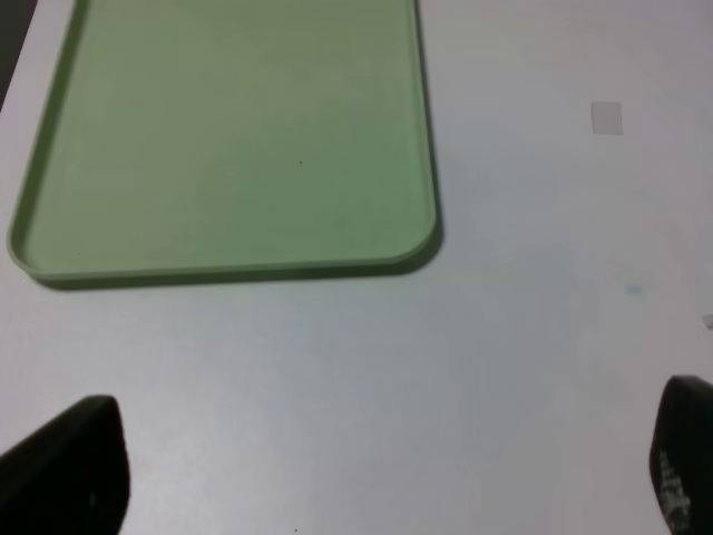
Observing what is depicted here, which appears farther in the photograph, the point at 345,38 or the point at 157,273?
the point at 345,38

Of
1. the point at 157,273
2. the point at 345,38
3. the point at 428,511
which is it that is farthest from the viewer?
the point at 345,38

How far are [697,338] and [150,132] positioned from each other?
376mm

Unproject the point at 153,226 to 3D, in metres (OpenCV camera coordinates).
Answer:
(-0.131, -0.022, 0.443)

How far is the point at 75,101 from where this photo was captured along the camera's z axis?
1.661 ft

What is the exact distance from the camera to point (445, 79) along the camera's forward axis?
50.5 centimetres

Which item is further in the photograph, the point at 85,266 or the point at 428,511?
the point at 85,266

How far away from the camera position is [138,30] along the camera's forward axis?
54.3 cm

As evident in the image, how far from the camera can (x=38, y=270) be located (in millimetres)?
428

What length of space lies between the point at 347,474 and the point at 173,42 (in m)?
0.362

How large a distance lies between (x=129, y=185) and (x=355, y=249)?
0.536ft

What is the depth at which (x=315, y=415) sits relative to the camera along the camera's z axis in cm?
36.6

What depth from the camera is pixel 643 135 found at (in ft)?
1.521

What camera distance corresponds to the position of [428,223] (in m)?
0.432

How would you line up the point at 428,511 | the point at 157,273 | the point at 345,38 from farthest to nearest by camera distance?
1. the point at 345,38
2. the point at 157,273
3. the point at 428,511

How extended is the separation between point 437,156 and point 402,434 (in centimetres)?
19.7

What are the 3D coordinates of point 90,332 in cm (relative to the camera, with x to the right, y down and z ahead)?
(-15.7, 4.3, 40.8)

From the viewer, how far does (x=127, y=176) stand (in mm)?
465

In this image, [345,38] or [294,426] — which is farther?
[345,38]

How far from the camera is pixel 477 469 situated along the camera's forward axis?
341mm

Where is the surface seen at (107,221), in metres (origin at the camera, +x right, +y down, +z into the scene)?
(-0.162, -0.026, 0.448)

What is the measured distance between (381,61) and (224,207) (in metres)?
0.168

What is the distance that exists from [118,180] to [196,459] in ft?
0.684
